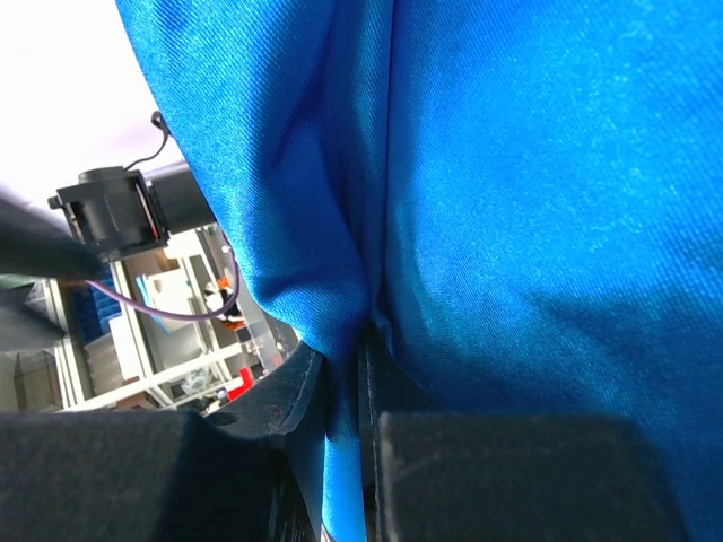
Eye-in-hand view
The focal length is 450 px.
<question>Measure how much further back the surface at (341,468) is relative to the surface at (671,379).
(A) 3.9 centimeters
(B) 6.5 centimeters
(C) 2.4 centimeters
(D) 10.7 centimeters</question>
<answer>B</answer>
<question>Taking the surface at (381,339) as the reference, how far behind it is the surface at (73,403) in depth?
(A) 302.5 centimeters
(B) 185.0 centimeters</question>
<answer>B</answer>
<question>Looking at this photo, is the surface at (156,392) or the surface at (341,304) farther from where the picture was taken?
(A) the surface at (156,392)
(B) the surface at (341,304)</question>
<answer>A</answer>
<question>Find the distance between the surface at (334,364) and the camera.
(A) 40.2 centimeters
(B) 11.8 centimeters
(C) 17.8 centimeters
(D) 26.7 centimeters</question>
<answer>B</answer>
